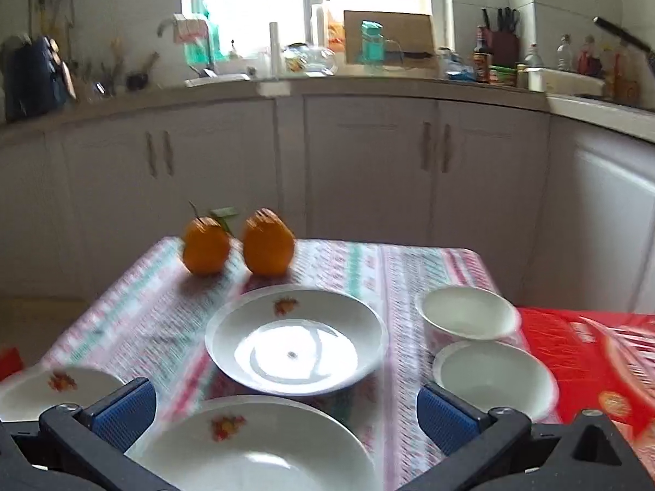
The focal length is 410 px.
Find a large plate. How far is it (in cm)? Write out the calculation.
Position in the image: (284, 340)
Edge pixels: (207, 326), (383, 357)
Span in the image = sqrt((383 - 207)^2 + (357 - 326)^2) = 179 px
Physical span: about 18.5 cm
Distance = focal length * physical span / span in the image = 410 * 18.5 / 179 = 42.4 cm
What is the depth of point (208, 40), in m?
1.317
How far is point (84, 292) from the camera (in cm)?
148.4
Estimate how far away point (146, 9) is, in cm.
135.3
